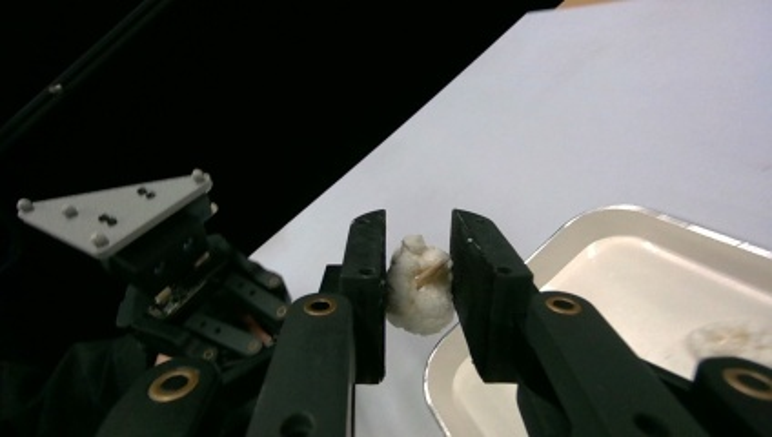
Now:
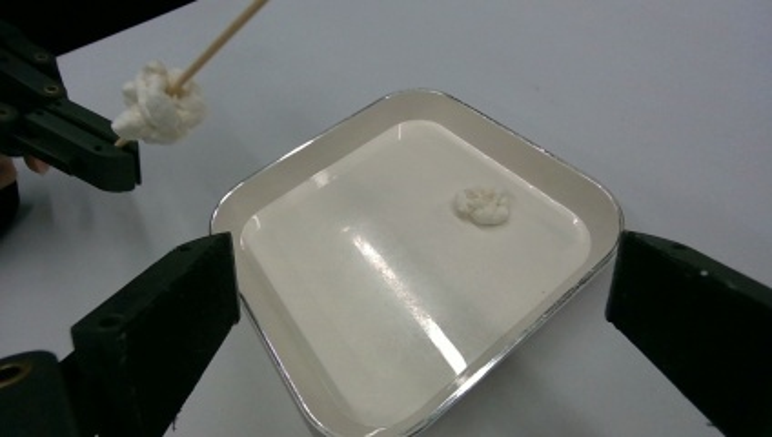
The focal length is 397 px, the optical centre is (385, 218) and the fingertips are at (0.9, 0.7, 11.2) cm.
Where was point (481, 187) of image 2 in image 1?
[724, 324]
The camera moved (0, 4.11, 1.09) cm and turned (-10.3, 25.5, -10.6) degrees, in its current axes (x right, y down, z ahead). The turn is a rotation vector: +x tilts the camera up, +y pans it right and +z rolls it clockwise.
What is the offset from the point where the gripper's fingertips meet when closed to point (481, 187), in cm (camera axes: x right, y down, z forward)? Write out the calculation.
Match in image 1: (724, 324)
Lens distortion: small
With the camera's turn undone = (724, 324) rotated by (10.3, -25.5, 10.6) degrees = (474, 268)
Disparity in y = 268 - 187 = 81 px
Pixels from centre = 268 - 218 = 50 px
Depth = (focal length · move down - pixels from centre · move ahead) / disparity = (397 · 4.11 - 50 · 1.09) / 81 = (1631.67 - 54.5) / 81 = 1577.17 / 81 = 19.5 cm
Right of the camera = (x - centre x) · depth / focal length = (481 - 385) · 19.5 / 397 = 4.7 cm
Down from the camera = (y - centre y) · depth / focal length = (187 - 218) · 19.5 / 397 = -1.5 cm
From the fingertips = (right, down, depth) - fingertips = (4.7, -1.5, 19.5) - (0.9, 0.7, 11.2) = (3.8, -2.2, 8.3) cm
Between the fingers? no
